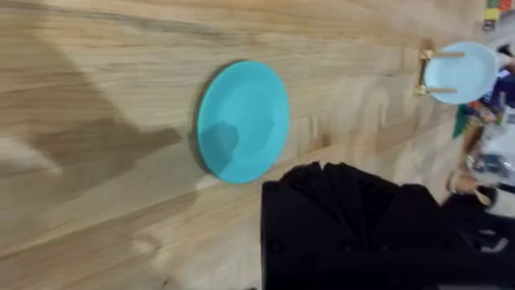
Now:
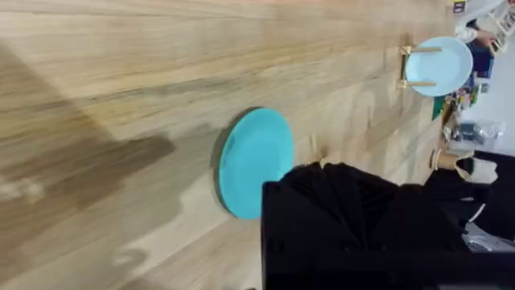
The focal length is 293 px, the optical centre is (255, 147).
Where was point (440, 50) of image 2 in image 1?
[463, 55]
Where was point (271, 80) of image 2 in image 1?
[271, 46]
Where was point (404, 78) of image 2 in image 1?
[422, 84]
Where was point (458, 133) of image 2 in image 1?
[482, 164]
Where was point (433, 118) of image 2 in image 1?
[453, 137]
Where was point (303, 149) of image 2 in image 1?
[302, 131]
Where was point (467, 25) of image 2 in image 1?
[499, 50]
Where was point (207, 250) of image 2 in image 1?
[180, 215]
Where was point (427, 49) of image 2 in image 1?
[450, 54]
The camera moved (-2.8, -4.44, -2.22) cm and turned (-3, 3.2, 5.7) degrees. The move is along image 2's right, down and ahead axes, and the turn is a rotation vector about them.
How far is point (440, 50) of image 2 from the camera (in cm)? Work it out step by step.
Same point in image 1: (463, 55)
Lens distortion: small
With the camera's turn undone = (463, 55) rotated by (3, -3.2, -5.7) degrees = (432, 22)
Shift in y = 22 − 50 = -28 px
Pixels from centre = 22 − 147 = -125 px
Depth = (focal length × move down − pixels from centre × move ahead) / shift = (293 × (-4.44) − (-125) × (-2.22)) / (-28) = (-1300.92 − 277.5) / (-28) = -1578.42 / (-28) = 56.4 cm
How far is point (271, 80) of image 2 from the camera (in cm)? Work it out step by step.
Same point in image 1: (271, 46)
Lens distortion: small
With the camera's turn undone = (271, 46) rotated by (3, -3.2, -5.7) degrees = (244, 28)
Shift in y = 28 − 80 = -52 px
Pixels from centre = 28 − 147 = -119 px
Depth = (focal length × move down − pixels from centre × move ahead) / shift = (293 × (-4.44) − (-119) × (-2.22)) / (-52) = (-1300.92 − 264.18) / (-52) = -1565.1 / (-52) = 30.1 cm
